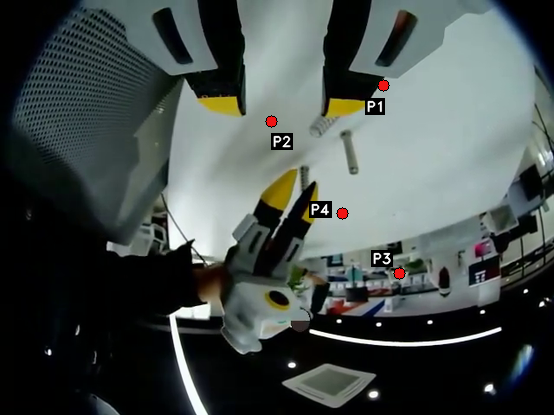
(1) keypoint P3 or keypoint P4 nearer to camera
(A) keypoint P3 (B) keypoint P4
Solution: B
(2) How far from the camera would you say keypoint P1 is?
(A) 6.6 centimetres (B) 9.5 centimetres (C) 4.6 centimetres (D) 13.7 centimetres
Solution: D
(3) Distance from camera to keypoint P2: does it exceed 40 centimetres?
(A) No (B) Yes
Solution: A
